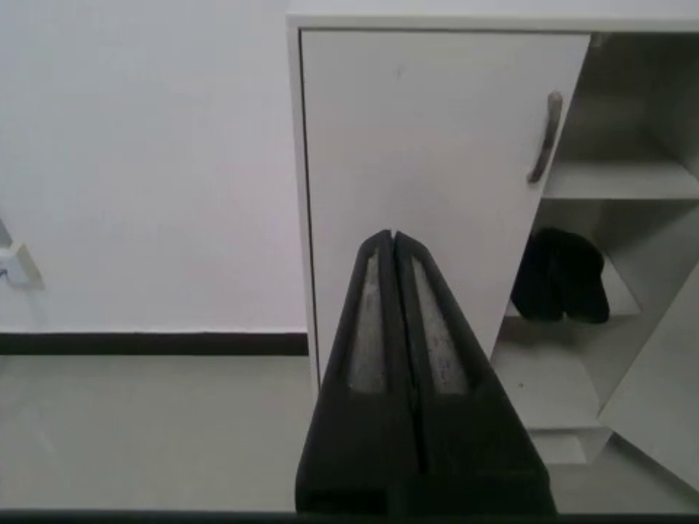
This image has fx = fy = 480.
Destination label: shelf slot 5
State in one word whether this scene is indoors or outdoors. Indoors
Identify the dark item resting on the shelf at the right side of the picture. A pair of black shoes or slippers
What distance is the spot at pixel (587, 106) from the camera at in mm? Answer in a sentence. The estimated depth of the spot at pixel (587, 106) from the camera is 779 millimeters.
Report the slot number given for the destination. Slot 5
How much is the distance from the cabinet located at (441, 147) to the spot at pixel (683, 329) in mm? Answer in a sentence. The Euclidean distance from the cabinet located at (441, 147) to the spot at pixel (683, 329) measures 470 millimeters.
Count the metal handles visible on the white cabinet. One handle
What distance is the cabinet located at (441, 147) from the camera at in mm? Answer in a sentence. Along the camera's viewing axis, the cabinet located at (441, 147) is 485 millimeters out.
